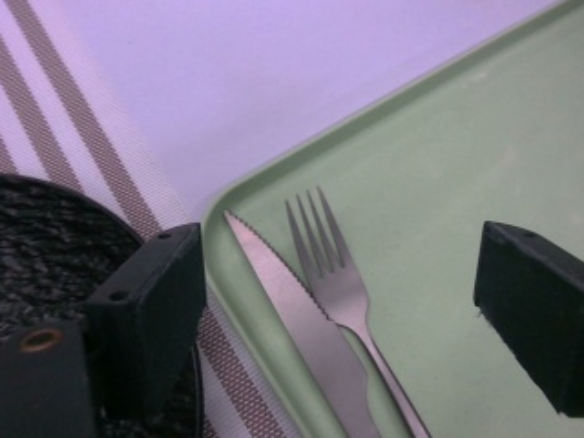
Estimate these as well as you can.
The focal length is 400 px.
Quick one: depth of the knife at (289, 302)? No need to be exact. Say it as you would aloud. Eighteen centimetres
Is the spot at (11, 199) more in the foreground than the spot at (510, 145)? Yes
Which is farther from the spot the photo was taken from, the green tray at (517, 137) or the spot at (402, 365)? The green tray at (517, 137)
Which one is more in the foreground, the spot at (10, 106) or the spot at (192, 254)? The spot at (192, 254)
